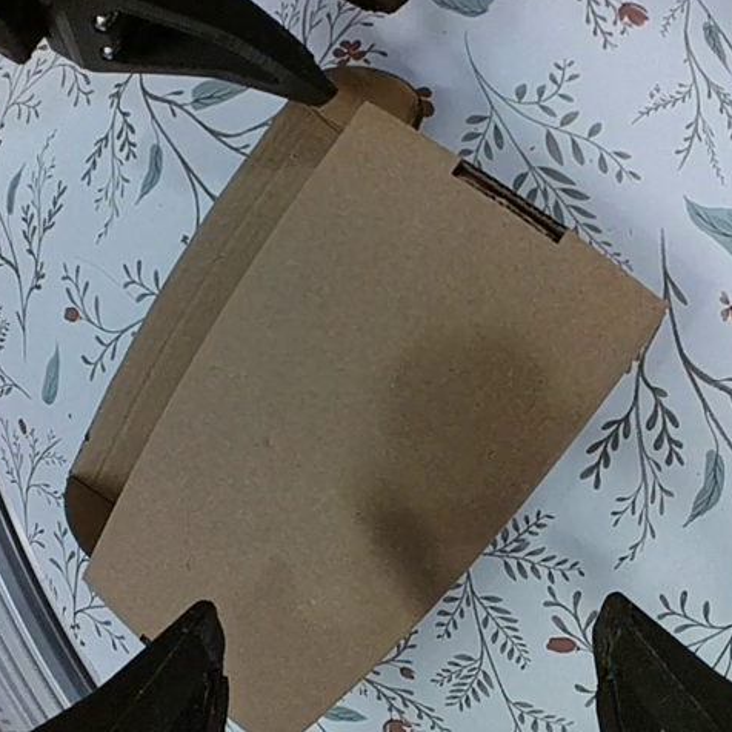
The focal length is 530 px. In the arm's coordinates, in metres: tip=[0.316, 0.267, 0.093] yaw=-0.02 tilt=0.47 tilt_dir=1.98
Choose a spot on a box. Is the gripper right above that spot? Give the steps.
Box: at (377, 343)
Where the gripper would land: (433, 568)
Gap right in the image ≈ -0.012 m
Gap up in the image ≈ 0.057 m
Image right, in the arm's axes = (cos(yaw), sin(yaw)) = (cos(-0.02), sin(-0.02)) = (1.000, -0.020)
Image up, in the arm's axes = (-sin(yaw), cos(yaw)) = (0.020, 1.000)
Move = gap right × image right + gap up × image up = -0.012 × (1.000, -0.020) + 0.057 × (0.020, 1.000) = (-0.011, 0.057) m
Target = tip + move = (0.316, 0.267) + (-0.011, 0.057) = (0.305, 0.324) m
Distance to move = √((-0.011)² + 0.057²) = 0.058 m
Lined up (within 0.02 m)? 0.058 ≥ 0.02, so no
